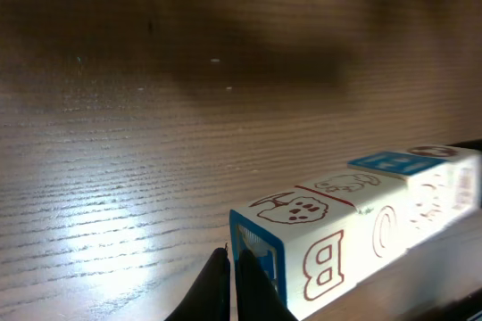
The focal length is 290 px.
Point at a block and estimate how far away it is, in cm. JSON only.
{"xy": [319, 231], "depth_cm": 8.8}
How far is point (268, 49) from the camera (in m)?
0.175
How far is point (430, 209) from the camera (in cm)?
11.8
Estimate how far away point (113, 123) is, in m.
0.151
